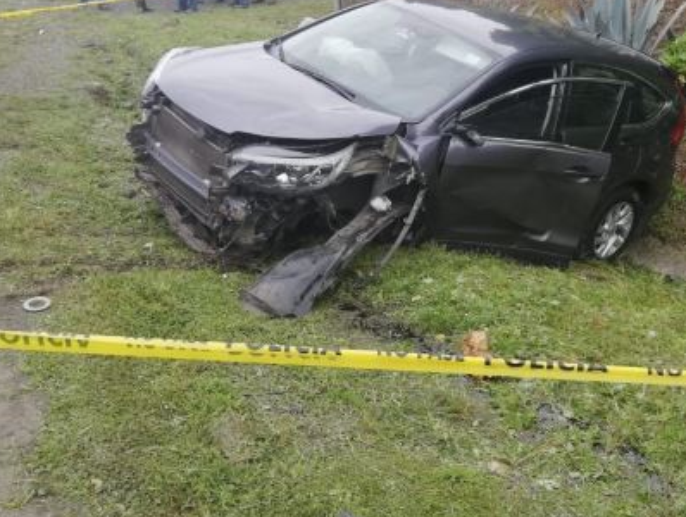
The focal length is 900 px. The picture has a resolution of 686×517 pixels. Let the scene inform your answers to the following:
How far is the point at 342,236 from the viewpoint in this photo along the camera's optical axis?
4659 millimetres

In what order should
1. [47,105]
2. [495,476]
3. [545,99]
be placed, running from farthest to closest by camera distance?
1. [47,105]
2. [545,99]
3. [495,476]

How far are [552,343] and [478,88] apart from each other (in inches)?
59.4

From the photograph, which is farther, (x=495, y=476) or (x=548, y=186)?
(x=548, y=186)

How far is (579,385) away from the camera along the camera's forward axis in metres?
4.04

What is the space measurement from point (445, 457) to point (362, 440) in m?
0.33

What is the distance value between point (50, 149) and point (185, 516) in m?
4.76

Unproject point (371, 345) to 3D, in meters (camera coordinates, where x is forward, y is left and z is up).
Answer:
(4.34, -0.14, -0.42)

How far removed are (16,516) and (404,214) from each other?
2.53 m

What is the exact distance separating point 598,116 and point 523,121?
1.95ft

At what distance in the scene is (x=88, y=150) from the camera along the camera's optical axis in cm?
714

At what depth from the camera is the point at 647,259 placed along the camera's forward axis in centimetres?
581

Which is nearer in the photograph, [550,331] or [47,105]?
[550,331]

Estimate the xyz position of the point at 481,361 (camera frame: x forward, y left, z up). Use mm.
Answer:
(2889, -446, -328)

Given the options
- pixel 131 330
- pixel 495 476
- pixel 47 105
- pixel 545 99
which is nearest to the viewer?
pixel 495 476

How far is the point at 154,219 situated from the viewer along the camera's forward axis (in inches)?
227

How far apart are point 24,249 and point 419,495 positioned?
9.98 feet

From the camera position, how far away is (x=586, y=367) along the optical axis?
290cm

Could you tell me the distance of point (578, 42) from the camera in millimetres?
5461

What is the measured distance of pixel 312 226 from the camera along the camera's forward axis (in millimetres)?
4997

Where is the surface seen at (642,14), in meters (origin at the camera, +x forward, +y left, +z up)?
(7.79, -2.65, 2.16)

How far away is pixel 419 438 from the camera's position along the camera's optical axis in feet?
11.9
